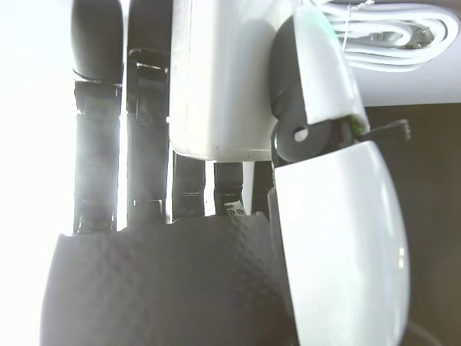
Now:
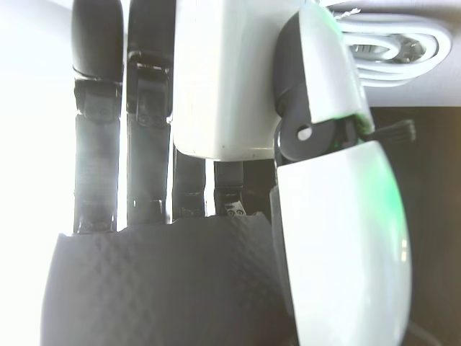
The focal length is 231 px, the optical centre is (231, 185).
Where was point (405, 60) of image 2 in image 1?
[416, 46]
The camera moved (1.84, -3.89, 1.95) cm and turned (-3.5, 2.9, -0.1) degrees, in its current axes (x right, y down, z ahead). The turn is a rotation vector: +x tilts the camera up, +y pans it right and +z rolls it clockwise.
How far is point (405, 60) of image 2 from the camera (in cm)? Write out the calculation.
Match in image 1: (416, 46)
Lens distortion: too large to triangulate
Depth: about 19.2 cm
